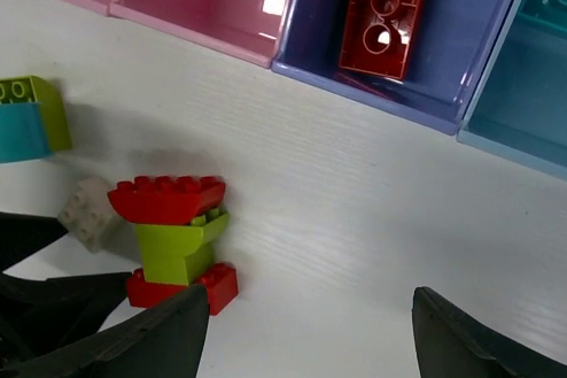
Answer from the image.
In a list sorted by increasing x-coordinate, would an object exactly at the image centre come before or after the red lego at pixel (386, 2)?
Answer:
before
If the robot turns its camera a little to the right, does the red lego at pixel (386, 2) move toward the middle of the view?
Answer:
yes
